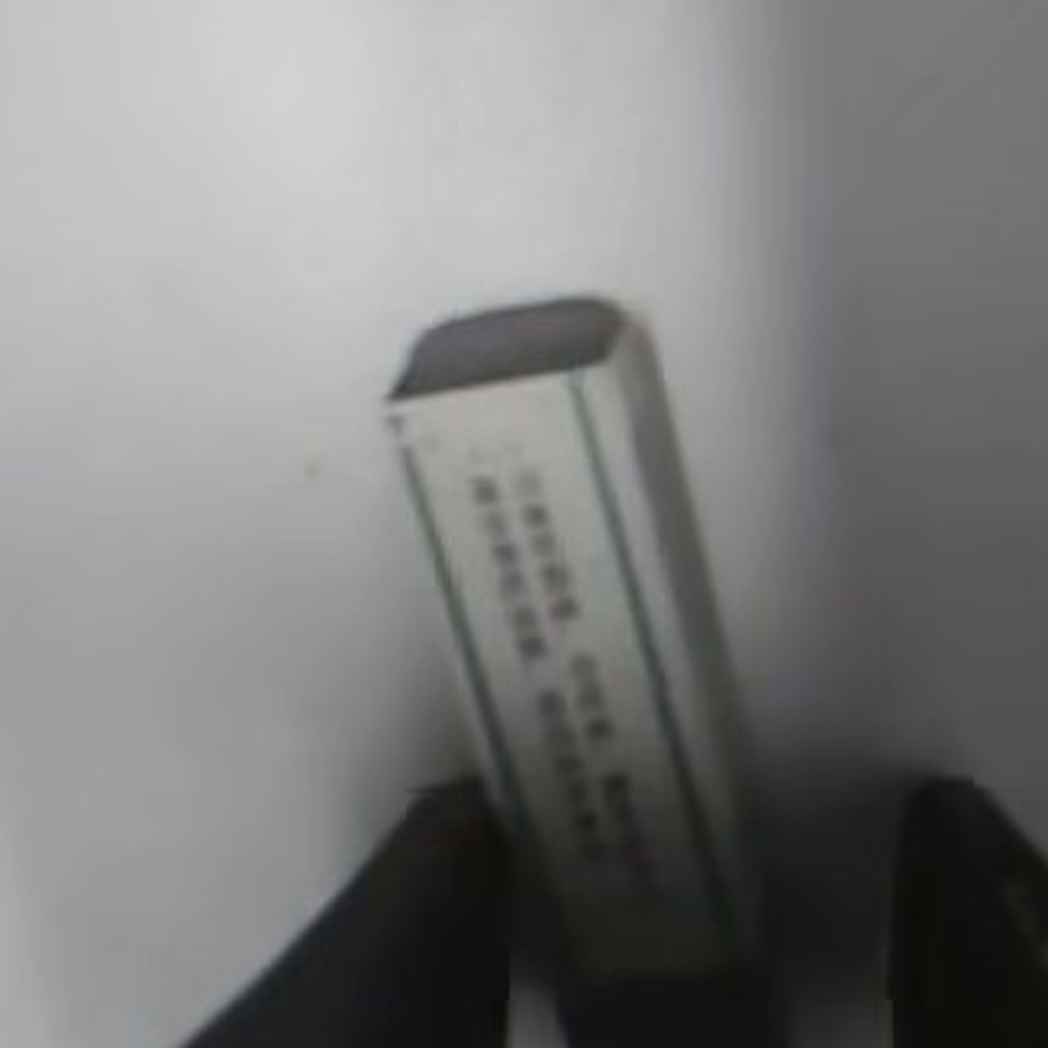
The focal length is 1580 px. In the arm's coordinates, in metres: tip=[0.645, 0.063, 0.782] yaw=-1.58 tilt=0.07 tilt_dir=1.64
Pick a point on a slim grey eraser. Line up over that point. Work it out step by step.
Slim grey eraser: at (591, 701)
Going straight down, the gripper lands at: (695, 893)
Offset right in the image ≈ -0.006 m
Offset up in the image ≈ 0.020 m
Image right, in the arm's axes = (cos(yaw), sin(yaw)) = (cos(-1.58), sin(-1.58)) = (-0.009, -1.000)
Image up, in the arm's axes = (-sin(yaw), cos(yaw)) = (1.000, -0.009)
Move = offset right * image right + offset up * image up = -0.006 * (-0.009, -1.000) + 0.020 * (1.000, -0.009) = (0.020, 0.006) m
Goal = tip + move = (0.645, 0.063) + (0.020, 0.006) = (0.665, 0.069) m
Length of the move = sqrt(0.020^2 + 0.006^2) = 0.021 m
Lined up before the move (within 0.02 m)? 0.021 >= 0.02, so no
